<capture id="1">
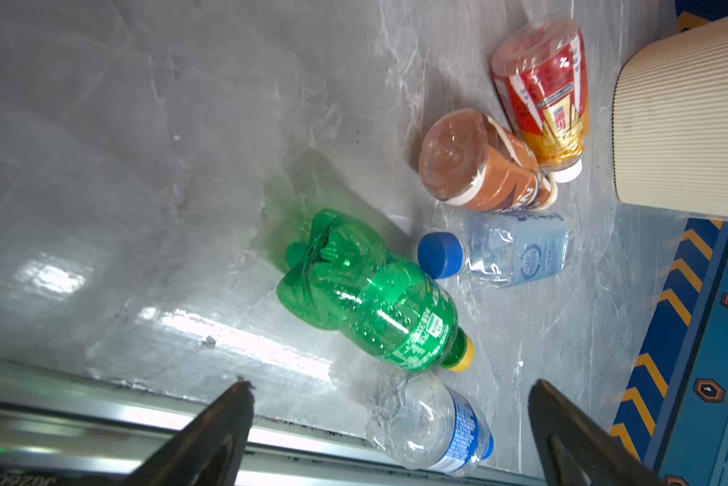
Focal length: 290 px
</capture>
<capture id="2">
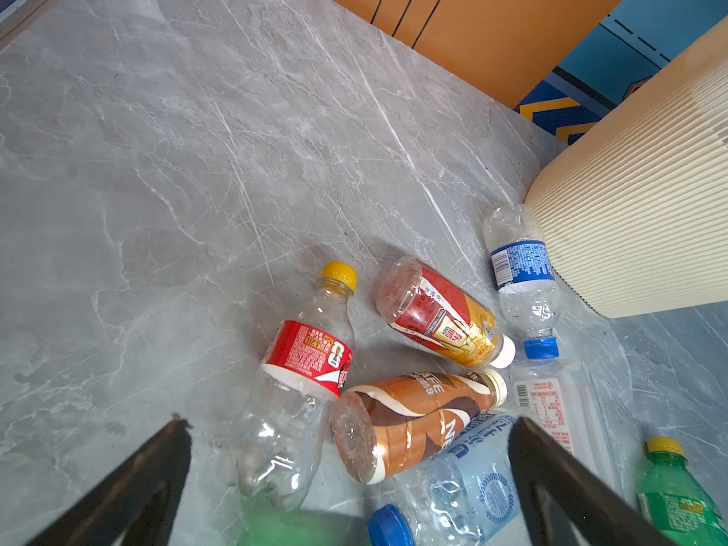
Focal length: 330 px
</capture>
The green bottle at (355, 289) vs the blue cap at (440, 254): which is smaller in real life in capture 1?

the blue cap

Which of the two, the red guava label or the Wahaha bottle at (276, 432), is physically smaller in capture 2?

the red guava label

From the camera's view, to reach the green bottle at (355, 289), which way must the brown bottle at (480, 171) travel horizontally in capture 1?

left

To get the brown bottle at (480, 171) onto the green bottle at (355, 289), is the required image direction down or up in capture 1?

down

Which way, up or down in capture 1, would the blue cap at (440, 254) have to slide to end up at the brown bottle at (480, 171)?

up

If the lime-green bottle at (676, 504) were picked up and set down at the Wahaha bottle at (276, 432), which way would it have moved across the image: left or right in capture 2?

left

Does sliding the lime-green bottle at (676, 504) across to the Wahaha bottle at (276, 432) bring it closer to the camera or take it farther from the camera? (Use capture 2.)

closer

